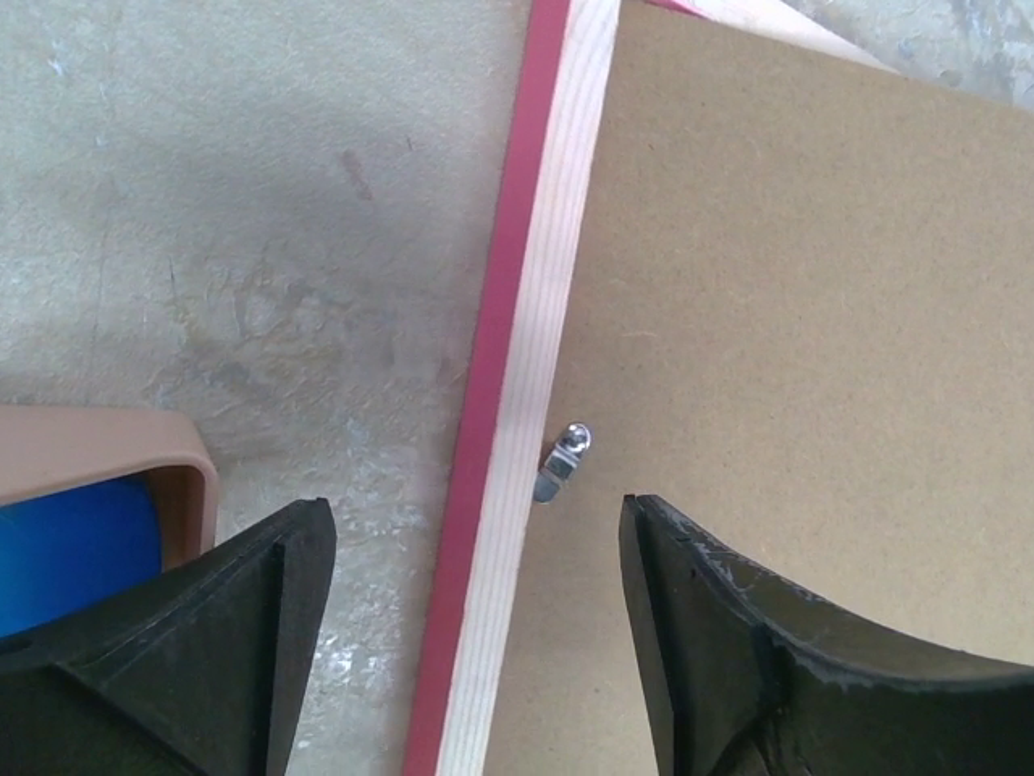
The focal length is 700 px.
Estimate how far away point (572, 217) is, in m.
0.18
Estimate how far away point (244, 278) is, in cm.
15.7
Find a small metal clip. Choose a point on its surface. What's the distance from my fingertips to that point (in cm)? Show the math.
Where the fingertips would meet: at (478, 512), depth ≈ 14.8 cm
Small metal clip: at (572, 443), depth ≈ 19.0 cm
Ahead = object depth - fingertip depth = 19.0 - 14.8 = 4.2 cm
Right of the fingertips ≈ 2.4 cm
Down from the fingertips ≈ -1.2 cm
Distance = sqrt(ahead^2 + right^2 + down^2) = sqrt(4.2^2 + 2.4^2 + (-1.2)^2) = 5.0 cm
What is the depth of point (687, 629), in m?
0.11
